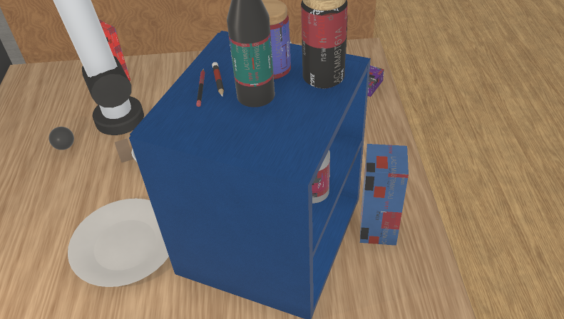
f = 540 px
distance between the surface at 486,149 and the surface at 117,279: 168.8 cm
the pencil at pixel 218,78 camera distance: 87.6 cm
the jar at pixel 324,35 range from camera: 78.4 cm
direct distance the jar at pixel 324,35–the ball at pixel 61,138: 78.0 cm
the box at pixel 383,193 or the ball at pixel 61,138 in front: the box
